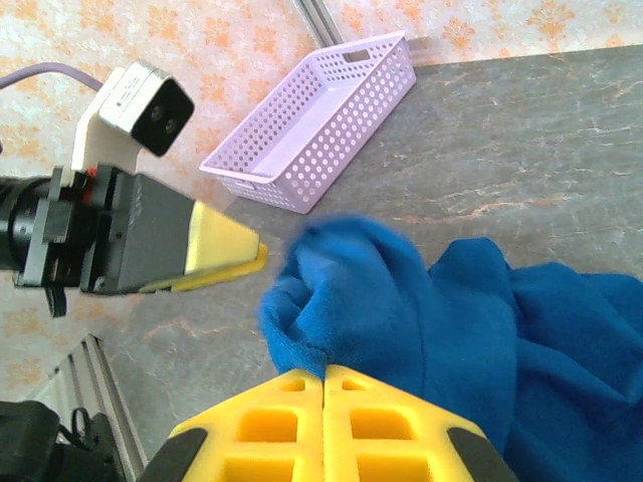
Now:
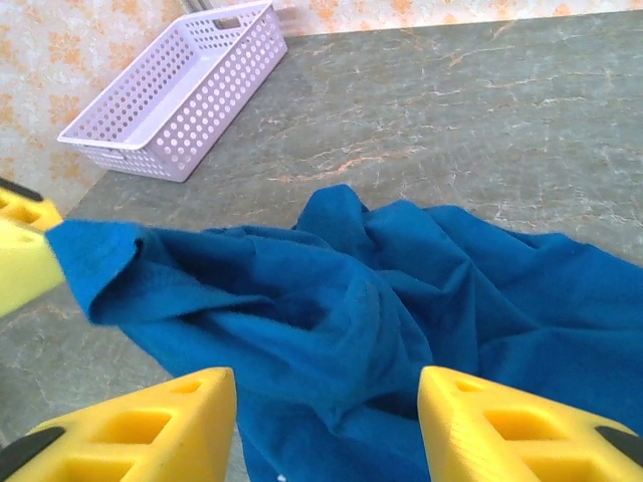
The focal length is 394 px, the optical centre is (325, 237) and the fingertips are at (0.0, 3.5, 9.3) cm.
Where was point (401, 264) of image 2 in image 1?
[556, 343]
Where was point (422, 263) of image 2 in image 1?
[587, 348]
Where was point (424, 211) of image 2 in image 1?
[585, 278]
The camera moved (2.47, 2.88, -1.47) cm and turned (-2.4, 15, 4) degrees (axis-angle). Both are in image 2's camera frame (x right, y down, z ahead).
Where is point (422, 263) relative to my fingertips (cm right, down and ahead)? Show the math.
Same point in image 1: (587, 348)
Lens distortion: small
Without the rotation = (587, 348) rotated by (2.4, -15, -4) degrees = (462, 305)
Disparity in y = 305 − 263 = 42 px
Pixels from centre = 305 − 237 = 68 px
Depth = (focal length × move down − pixels from centre × move ahead) ÷ disparity = (394 × 2.88 − 68 × (-1.47)) ÷ 42 = (1134.72 − (-99.96)) ÷ 42 = 1234.68 ÷ 42 = 29.4 cm
Right of the camera = (x − centre x) × depth ÷ focal length = (422 − 325) × 29.4 ÷ 394 = 7.2 cm
Down from the camera = (y − centre y) × depth ÷ focal length = (263 − 237) × 29.4 ÷ 394 = 1.9 cm
From the fingertips = (right, down, depth) − fingertips = (7.2, 1.9, 29.4) − (0.0, 3.5, 9.3) = (7.2, -1.6, 20.1) cm
Between the fingers? no
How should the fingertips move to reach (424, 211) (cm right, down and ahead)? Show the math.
Same point in image 1: (585, 278)
Lens distortion: small
Without the rotation = (585, 278) rotated by (2.4, -15, -4) degrees = (457, 245)
Disparity in y = 245 − 211 = 34 px
Pixels from centre = 245 − 237 = 8 px
Depth = (focal length × move down − pixels from centre × move ahead) ÷ disparity = (394 × 2.88 − 8 × (-1.47)) ÷ 34 = (1134.72 − (-11.76)) ÷ 34 = 1146.48 ÷ 34 = 33.7 cm
Right of the camera = (x − centre x) × depth ÷ focal length = (424 − 325) × 33.7 ÷ 394 = 8.5 cm
Down from the camera = (y − centre y) × depth ÷ focal length = (211 − 237) × 33.7 ÷ 394 = -2.2 cm
From the fingertips = (right, down, depth) − fingertips = (8.5, -2.2, 33.7) − (0.0, 3.5, 9.3) = (8.5, -5.7, 24.4) cm
Between the fingers? no
